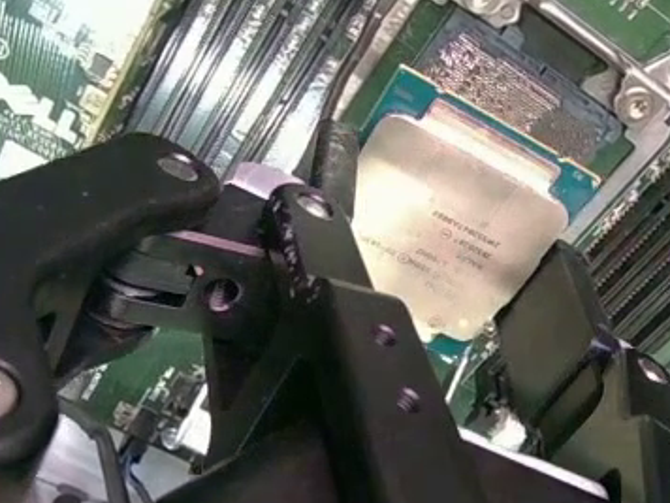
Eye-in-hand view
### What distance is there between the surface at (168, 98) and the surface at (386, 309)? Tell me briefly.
Taking depth into account, the surface at (168, 98) and the surface at (386, 309) are 0.115 m apart.

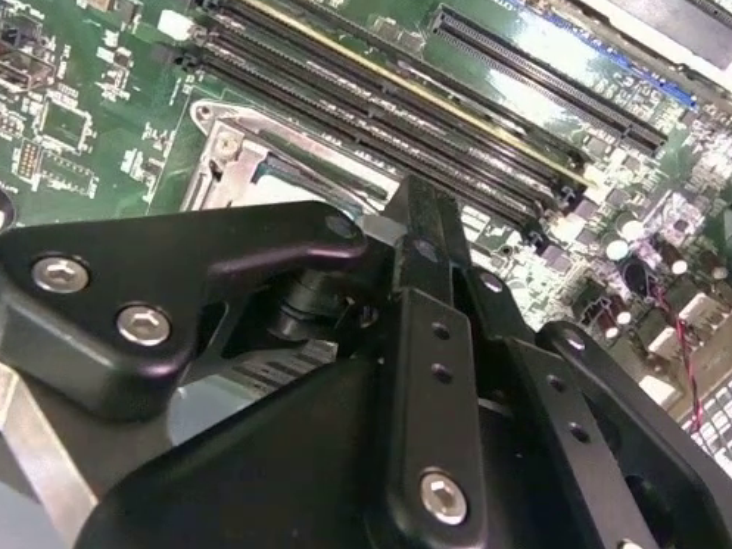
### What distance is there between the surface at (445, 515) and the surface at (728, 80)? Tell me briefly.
Taking depth into account, the surface at (445, 515) and the surface at (728, 80) are 0.121 m apart.

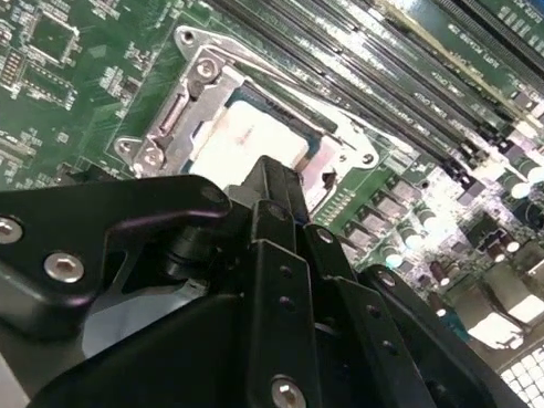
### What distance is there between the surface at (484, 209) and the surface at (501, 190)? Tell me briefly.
Taking depth into account, the surface at (484, 209) and the surface at (501, 190) are 0.012 m apart.

